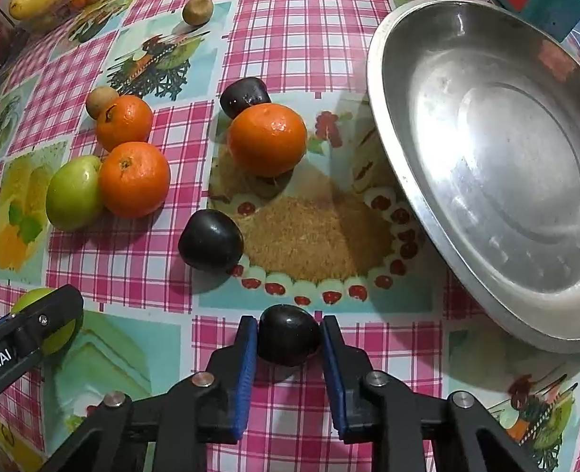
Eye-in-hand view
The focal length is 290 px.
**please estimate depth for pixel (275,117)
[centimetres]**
About 11.9 centimetres.

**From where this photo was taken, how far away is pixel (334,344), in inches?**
About 3.7 inches.

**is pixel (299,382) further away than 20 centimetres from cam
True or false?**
False.

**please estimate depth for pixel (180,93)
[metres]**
About 0.164 metres.

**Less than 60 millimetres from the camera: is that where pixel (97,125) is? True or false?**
False.

